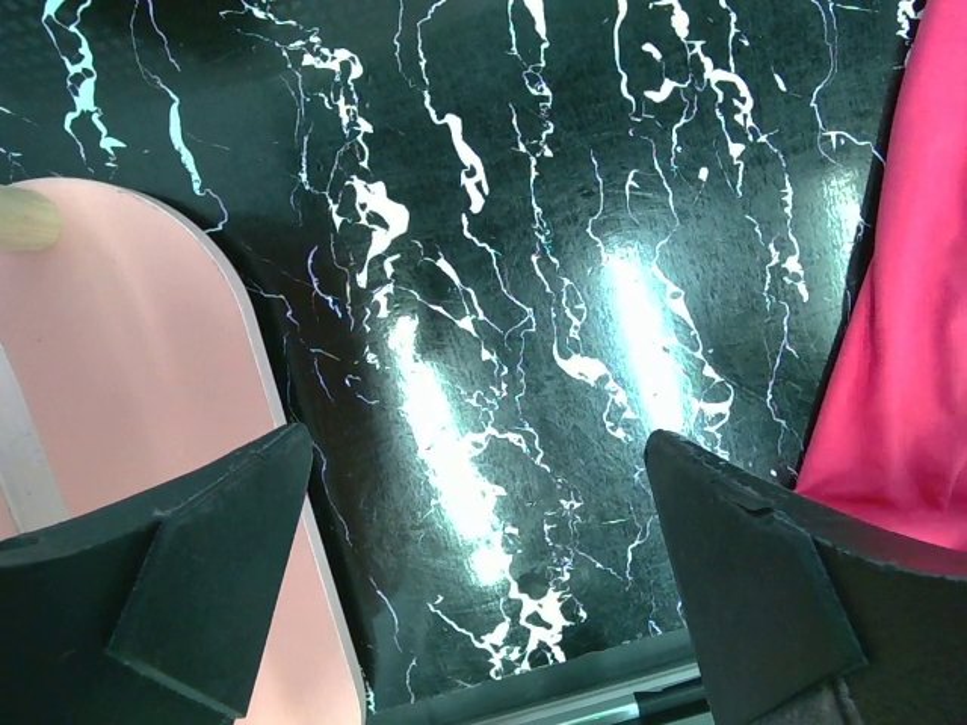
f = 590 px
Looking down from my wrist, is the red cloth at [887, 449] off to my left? no
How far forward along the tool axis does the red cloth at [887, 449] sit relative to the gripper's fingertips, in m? 0.097
